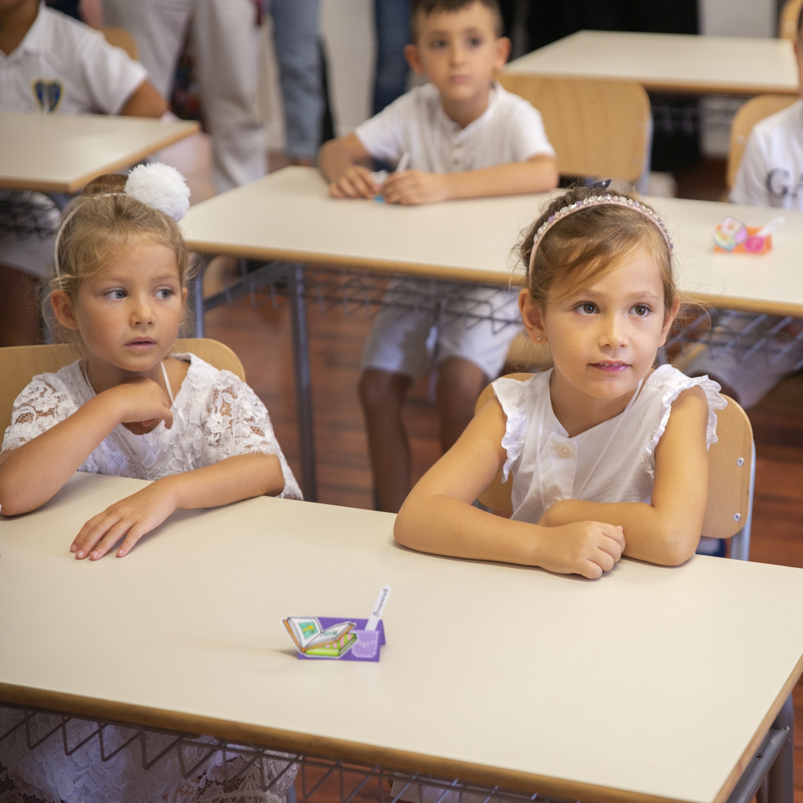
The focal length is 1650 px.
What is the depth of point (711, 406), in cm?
166.0
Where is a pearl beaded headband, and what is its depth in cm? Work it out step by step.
Location: (591, 204)
Opposite edges: (538, 228), (650, 208)
Size in pixels = √((650 - 538)² + (228 - 208)²) = 114 px
Real size ≈ 11.5 cm
Depth = focal length × real size / size in pixels = 1650 × 11.5 / 114 = 166.4 cm
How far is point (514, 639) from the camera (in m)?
1.378
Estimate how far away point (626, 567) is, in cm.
148.4
